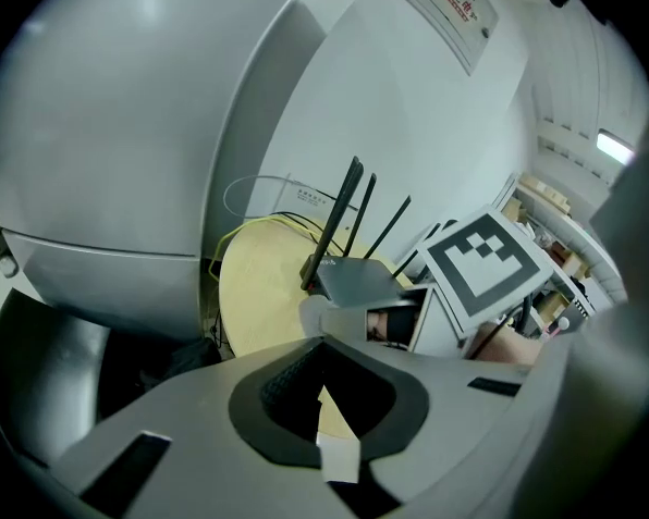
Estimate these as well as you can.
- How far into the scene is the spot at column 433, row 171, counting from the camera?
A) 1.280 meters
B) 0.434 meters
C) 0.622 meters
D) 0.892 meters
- C
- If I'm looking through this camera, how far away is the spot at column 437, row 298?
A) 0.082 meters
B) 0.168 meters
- A
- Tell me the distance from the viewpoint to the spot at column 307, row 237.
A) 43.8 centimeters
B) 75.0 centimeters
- A
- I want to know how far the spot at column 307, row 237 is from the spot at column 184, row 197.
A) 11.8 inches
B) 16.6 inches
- A
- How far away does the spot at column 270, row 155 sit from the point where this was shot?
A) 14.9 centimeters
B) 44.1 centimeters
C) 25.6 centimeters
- B
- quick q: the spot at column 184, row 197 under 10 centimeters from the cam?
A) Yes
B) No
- B
